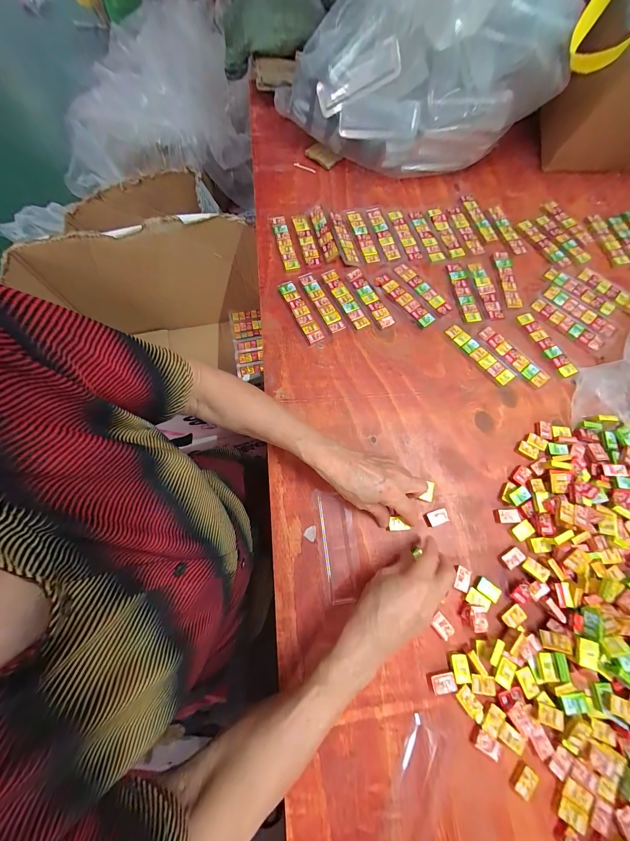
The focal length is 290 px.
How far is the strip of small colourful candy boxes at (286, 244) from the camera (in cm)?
50.5
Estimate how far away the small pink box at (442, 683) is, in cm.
31.1
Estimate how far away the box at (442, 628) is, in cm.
32.7
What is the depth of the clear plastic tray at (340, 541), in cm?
35.8
